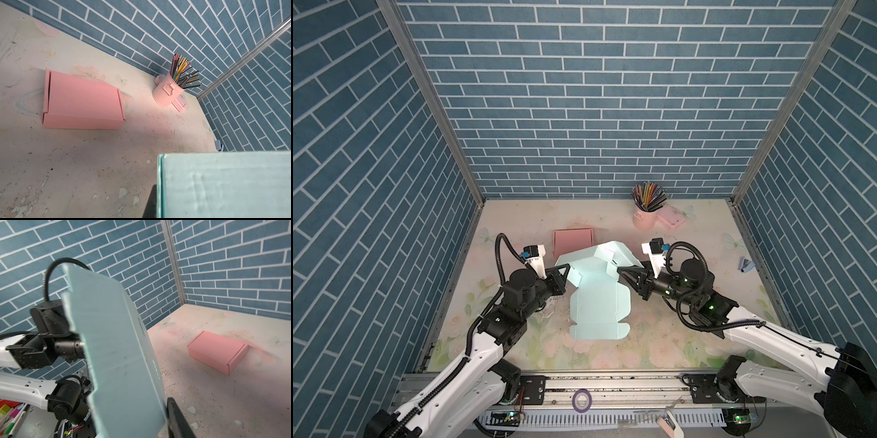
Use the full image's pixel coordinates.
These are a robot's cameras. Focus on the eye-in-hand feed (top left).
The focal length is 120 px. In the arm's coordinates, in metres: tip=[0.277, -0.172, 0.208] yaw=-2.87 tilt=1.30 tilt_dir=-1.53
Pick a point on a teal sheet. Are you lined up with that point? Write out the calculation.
Teal sheet: at (247, 184)
Where the gripper would land if lowered vertically: (160, 189)
Offset right in the image: about 0.006 m
Offset up in the image: about -0.009 m (measured parallel to the ground, though from here the point appears above the landing spot)
Image right, in the arm's axes = (cos(yaw), sin(yaw)) = (cos(-2.87), sin(-2.87)) = (-0.963, -0.268)
Image up, in the arm's axes = (-sin(yaw), cos(yaw)) = (0.268, -0.963)
Move = offset right * image right + offset up * image up = 0.006 * (-0.963, -0.268) + (-0.009) * (0.268, -0.963) = (-0.008, 0.007) m
New position = tip + move = (0.277, -0.172) + (-0.008, 0.007) = (0.269, -0.165) m
Length of the move = sqrt((-0.008)^2 + 0.007^2) = 0.011 m
Lined up (within 0.02 m)? 0.011 < 0.02, so yes
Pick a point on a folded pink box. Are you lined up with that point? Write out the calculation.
Folded pink box: at (82, 105)
Where the gripper would land if lowered vertically: (160, 189)
Offset right in the image: about -0.082 m
Offset up in the image: about 0.170 m
Image right, in the arm's axes = (cos(yaw), sin(yaw)) = (cos(-2.87), sin(-2.87)) = (-0.963, -0.268)
Image up, in the arm's axes = (-sin(yaw), cos(yaw)) = (0.268, -0.963)
Move = offset right * image right + offset up * image up = -0.082 * (-0.963, -0.268) + 0.170 * (0.268, -0.963) = (0.125, -0.142) m
New position = tip + move = (0.277, -0.172) + (0.125, -0.142) = (0.402, -0.314) m
Length of the move = sqrt(0.125^2 + (-0.142)^2) = 0.189 m
Lined up (within 0.02 m)? 0.189 >= 0.02, so no
